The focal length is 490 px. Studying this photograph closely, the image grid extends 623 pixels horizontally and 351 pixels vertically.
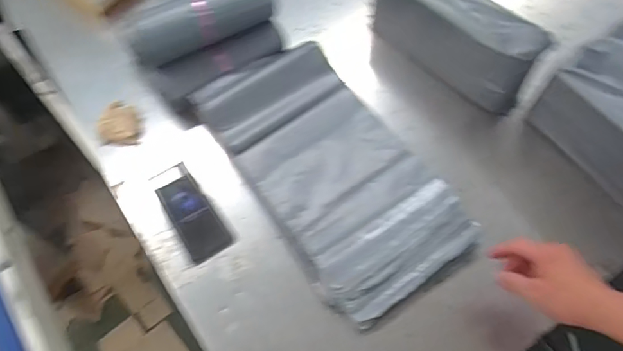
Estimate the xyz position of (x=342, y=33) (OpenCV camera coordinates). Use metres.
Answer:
(0.059, -0.276, 0.950)

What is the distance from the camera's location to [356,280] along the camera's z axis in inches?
26.76

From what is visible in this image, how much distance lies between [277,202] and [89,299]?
1.054 meters

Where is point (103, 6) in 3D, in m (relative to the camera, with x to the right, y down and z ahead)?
(-0.415, -0.336, 0.978)

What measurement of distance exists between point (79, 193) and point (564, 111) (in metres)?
1.431

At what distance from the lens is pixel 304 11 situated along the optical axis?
98.9 centimetres

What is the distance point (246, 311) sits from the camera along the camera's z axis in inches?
27.44

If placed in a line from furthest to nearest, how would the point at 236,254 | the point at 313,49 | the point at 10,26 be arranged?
1. the point at 10,26
2. the point at 313,49
3. the point at 236,254

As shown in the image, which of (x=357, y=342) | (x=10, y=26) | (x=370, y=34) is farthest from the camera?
(x=10, y=26)

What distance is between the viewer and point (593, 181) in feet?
2.563

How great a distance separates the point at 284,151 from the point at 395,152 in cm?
17.7

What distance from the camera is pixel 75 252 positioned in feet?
5.159

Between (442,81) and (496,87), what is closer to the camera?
(496,87)

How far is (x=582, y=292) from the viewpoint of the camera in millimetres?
529

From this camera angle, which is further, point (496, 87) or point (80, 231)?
point (80, 231)

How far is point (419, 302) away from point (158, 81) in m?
0.558

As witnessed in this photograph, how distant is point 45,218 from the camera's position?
1.603 m

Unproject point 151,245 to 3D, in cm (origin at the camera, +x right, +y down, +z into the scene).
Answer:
(-24.5, 10.7, 75.0)

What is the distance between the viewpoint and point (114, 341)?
1472 millimetres

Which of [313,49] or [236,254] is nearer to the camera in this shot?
[236,254]

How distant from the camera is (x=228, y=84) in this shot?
81.3 cm

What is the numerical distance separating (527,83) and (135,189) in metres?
0.692

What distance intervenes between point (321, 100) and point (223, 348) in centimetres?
41.7
